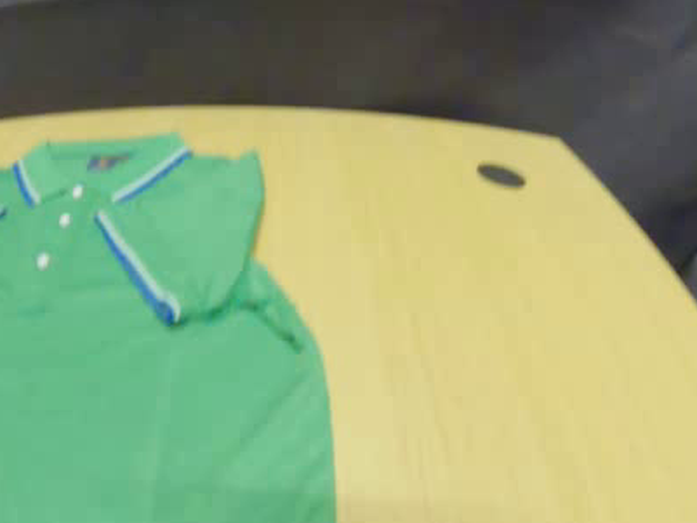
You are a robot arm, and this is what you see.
I want to know how far pixel column 214, row 306 is from the camera. Measure in cm.
=> roughly 34.9 cm
At which pixel can you see the table, and how far away, in cm?
=> column 576, row 402, 33.4 cm
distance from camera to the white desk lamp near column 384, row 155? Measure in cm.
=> I can't spot any white desk lamp.
